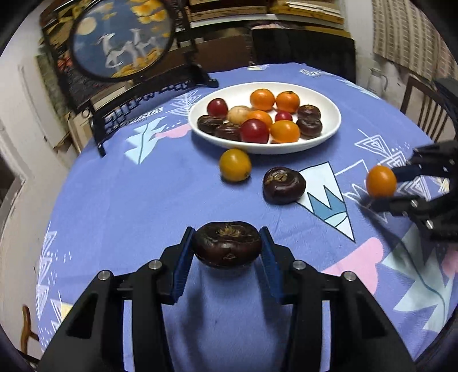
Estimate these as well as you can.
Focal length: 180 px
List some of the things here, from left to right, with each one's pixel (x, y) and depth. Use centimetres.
- red grape: [217, 107], 27.2 cm
- brown wooden chair: [228, 53], 94.1 cm
- white oval plate: [239, 94], 34.5 cm
- red grape: [252, 130], 20.0 cm
- orange tangerine: [262, 116], 22.7 cm
- orange tangerine: [262, 99], 27.5 cm
- red grape: [281, 115], 23.4 cm

